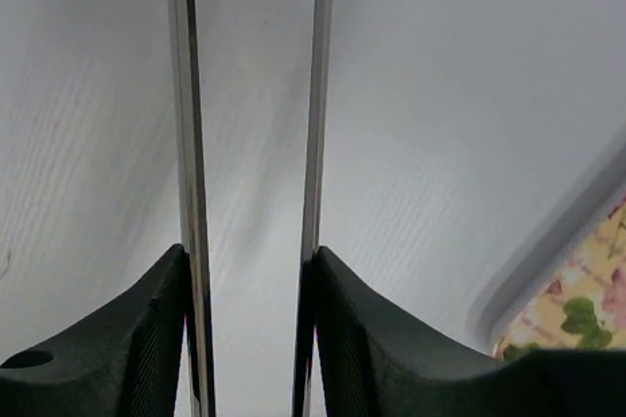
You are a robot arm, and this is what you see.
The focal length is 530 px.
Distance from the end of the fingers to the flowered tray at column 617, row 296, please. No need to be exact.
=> Approximately 21 cm.
